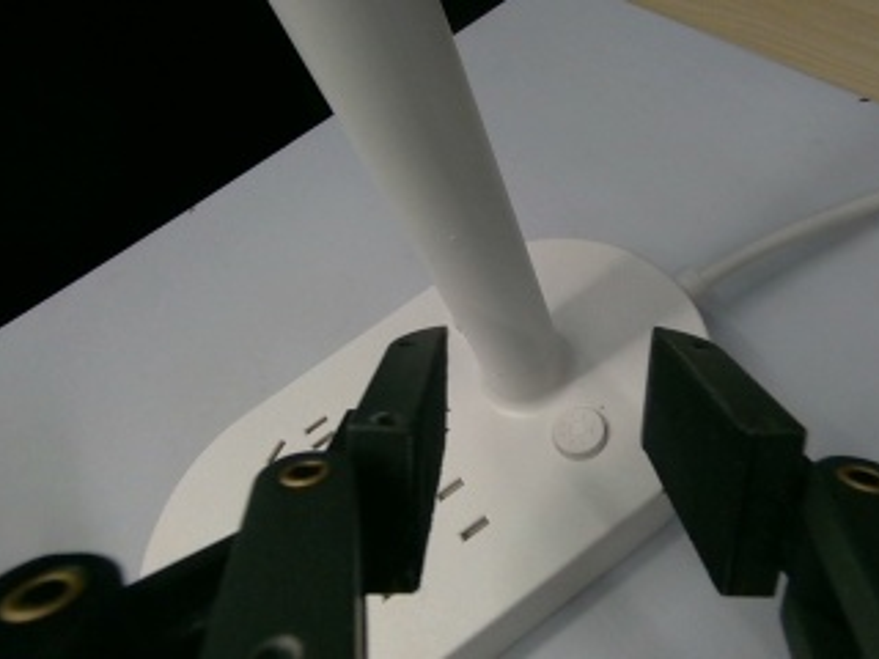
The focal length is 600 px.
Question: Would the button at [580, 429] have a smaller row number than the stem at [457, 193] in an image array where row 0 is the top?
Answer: No

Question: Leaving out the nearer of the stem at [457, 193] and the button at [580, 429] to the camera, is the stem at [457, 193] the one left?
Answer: No

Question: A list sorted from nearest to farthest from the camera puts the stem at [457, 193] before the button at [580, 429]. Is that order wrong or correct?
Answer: Correct

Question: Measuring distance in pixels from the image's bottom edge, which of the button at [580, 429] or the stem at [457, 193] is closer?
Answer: The button

